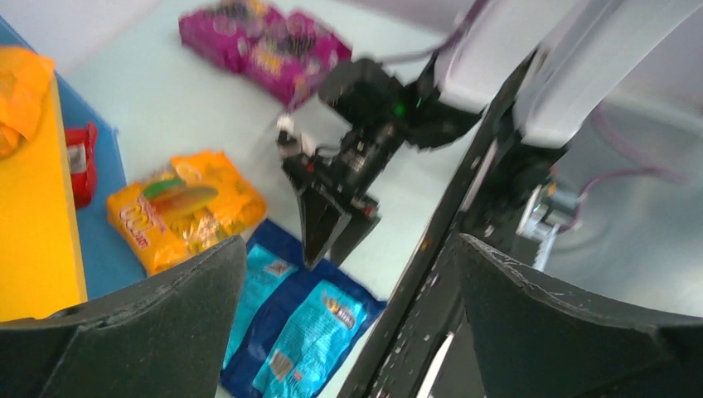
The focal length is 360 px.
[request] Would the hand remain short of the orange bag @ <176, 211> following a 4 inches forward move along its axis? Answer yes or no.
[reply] Yes
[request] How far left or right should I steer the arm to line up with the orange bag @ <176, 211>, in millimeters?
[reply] Left by 219 millimeters
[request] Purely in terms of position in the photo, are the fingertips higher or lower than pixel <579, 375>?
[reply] Higher
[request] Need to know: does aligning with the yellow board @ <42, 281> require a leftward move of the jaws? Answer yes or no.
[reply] Yes
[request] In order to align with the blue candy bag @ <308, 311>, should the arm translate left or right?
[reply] Left
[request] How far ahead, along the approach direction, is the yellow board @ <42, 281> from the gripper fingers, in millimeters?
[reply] About 70 millimeters
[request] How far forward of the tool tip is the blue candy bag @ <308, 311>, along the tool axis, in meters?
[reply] About 0.081 meters
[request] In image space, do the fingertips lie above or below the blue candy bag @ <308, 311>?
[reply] Above
